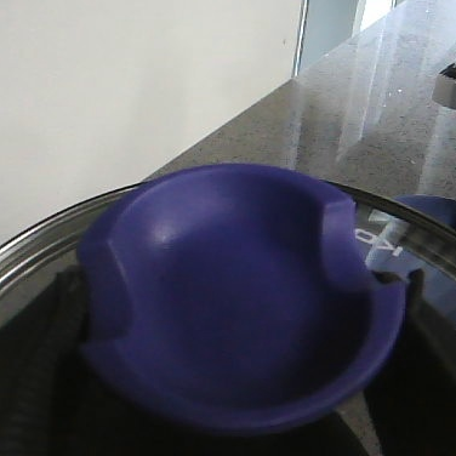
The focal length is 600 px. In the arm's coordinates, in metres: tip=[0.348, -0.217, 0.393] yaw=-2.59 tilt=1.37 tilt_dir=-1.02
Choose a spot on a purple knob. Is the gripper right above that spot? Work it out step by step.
Purple knob: pixel (239, 292)
Going straight down, the gripper lands at: (230, 310)
Gap right in the image ≈ 0.001 m
Gap up in the image ≈ -0.009 m (measured in the arm's xy plane; from this camera angle, the point appears above the landing spot)
Image right, in the arm's axes = (cos(yaw), sin(yaw)) = (cos(-2.59), sin(-2.59)) = (-0.852, -0.524)
Image up, in the arm's axes = (-sin(yaw), cos(yaw)) = (0.524, -0.852)
Move = gap right * image right + gap up * image up = 0.001 * (-0.852, -0.524) + (-0.009) * (0.524, -0.852) = (-0.006, 0.007) m
Target = tip + move = (0.348, -0.217) + (-0.006, 0.007) = (0.342, -0.210) m
Length of the move = sqrt((-0.006)^2 + 0.007^2) = 0.009 m
Lined up (within 0.02 m)? 0.009 < 0.02, so yes
